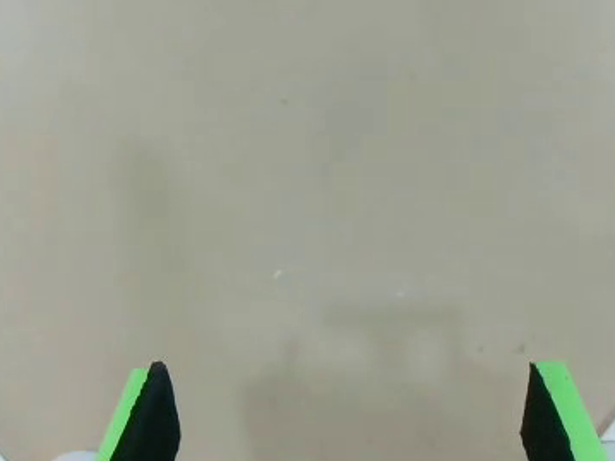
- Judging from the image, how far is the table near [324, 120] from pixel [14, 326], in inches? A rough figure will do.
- 10 inches.
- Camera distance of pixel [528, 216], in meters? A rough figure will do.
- 0.38 meters.
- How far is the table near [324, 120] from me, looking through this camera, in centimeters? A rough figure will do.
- 41 centimeters.
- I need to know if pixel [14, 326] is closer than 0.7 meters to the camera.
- Yes.
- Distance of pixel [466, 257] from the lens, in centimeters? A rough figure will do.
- 38 centimeters.
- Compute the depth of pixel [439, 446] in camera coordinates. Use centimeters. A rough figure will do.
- 36 centimeters.
